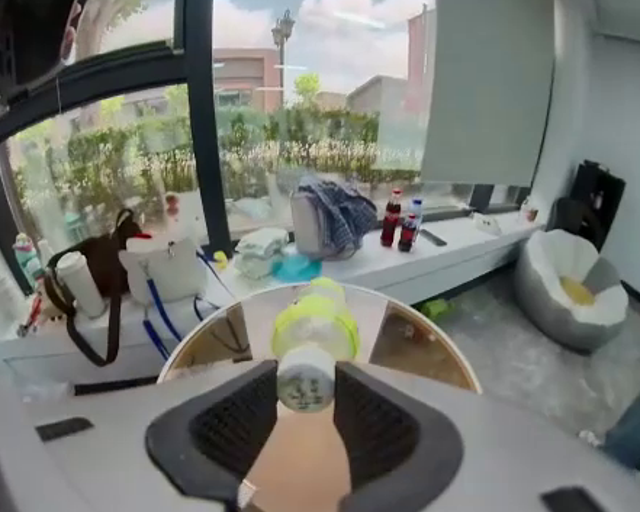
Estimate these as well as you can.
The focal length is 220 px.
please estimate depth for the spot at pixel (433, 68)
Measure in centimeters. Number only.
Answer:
68.3
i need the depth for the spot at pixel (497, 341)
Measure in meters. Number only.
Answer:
0.936
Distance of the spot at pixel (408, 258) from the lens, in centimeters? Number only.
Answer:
86.0
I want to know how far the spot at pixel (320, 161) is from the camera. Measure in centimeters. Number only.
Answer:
79.6
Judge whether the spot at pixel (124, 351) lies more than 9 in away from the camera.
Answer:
Yes
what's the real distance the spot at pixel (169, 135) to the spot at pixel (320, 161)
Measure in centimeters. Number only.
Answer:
54.5
